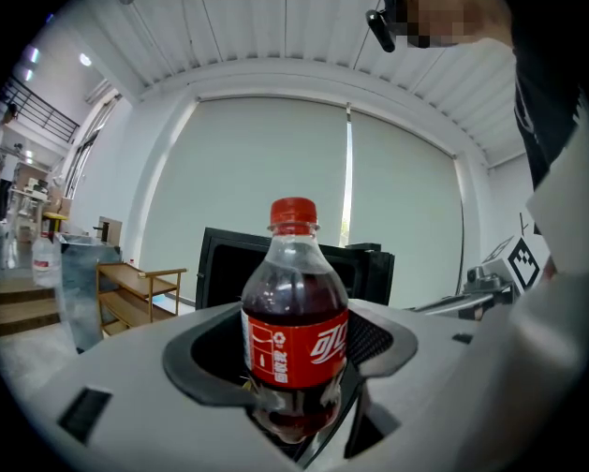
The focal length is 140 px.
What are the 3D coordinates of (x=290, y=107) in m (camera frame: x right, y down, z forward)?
(-0.039, -1.348, 1.172)

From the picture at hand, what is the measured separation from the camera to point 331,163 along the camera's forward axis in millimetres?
1120

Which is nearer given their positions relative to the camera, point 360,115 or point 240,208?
point 240,208

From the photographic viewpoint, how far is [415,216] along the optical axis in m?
1.112

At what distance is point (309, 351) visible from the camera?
0.079 metres

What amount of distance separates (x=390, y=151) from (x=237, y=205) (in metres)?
1.591

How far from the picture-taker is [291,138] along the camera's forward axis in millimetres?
1129

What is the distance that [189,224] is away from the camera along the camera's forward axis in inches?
39.88

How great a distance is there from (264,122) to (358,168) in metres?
0.994

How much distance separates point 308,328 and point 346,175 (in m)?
1.262

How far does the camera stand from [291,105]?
1.176 metres

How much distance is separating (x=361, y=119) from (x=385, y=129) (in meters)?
0.295

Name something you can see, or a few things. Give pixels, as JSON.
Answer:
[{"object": "white slatted ceiling", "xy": [276, 36]}]

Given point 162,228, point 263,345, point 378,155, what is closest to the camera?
point 263,345

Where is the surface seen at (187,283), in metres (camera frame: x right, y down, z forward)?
(-0.875, 0.391, 0.971)

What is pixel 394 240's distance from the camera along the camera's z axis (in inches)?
42.49

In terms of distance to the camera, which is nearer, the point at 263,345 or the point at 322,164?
the point at 263,345

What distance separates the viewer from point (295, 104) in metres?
1.180
